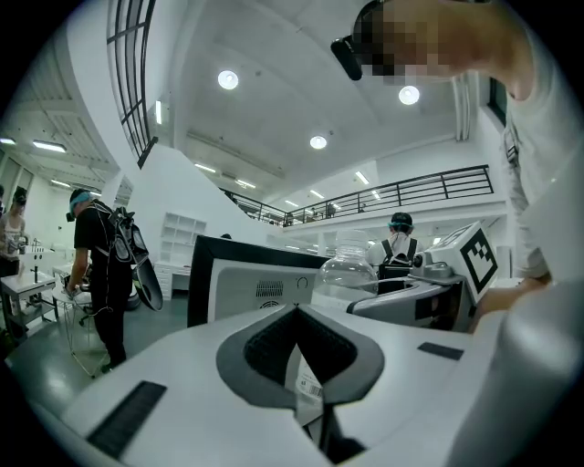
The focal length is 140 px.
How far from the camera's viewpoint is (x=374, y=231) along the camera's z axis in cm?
390.1

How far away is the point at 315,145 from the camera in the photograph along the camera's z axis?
3952mm

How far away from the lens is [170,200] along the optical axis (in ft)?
8.669

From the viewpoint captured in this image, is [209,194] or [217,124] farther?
[217,124]

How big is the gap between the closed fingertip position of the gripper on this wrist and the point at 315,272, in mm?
111

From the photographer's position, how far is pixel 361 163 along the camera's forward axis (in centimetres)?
473.2

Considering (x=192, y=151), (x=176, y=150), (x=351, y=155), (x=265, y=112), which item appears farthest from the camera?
(x=192, y=151)

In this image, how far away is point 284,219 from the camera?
694.2 centimetres

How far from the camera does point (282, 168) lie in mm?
6686

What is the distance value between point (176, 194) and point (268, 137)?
4.186 metres

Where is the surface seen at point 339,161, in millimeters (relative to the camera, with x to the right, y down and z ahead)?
(1871, -3149, 5313)

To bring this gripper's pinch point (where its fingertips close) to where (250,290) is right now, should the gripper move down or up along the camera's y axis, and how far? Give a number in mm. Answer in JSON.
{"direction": "down", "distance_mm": 92}

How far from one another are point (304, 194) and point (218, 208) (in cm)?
547.7

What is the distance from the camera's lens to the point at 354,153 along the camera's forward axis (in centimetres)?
471.6

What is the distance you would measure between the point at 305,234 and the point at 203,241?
18.383ft

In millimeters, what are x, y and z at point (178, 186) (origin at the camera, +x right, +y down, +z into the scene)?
(-2967, -1259, 2784)

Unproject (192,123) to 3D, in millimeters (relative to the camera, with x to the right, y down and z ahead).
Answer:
(-4355, -4748, 4044)

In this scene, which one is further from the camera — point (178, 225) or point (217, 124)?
point (217, 124)

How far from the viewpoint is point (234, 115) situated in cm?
392.9

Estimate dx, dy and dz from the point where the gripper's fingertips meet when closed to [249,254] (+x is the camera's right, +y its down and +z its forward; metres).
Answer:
(-0.062, -0.032, 0.047)

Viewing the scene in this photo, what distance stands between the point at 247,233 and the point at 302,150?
4224 millimetres

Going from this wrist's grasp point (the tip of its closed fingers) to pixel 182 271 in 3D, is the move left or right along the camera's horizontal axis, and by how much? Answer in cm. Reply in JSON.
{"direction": "left", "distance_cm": 248.1}

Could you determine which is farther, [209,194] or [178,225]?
[209,194]

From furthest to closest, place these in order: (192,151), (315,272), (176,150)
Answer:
(192,151) → (176,150) → (315,272)

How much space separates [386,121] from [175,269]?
7.398 meters

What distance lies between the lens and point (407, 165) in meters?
3.349

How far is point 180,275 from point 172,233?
100.7 centimetres
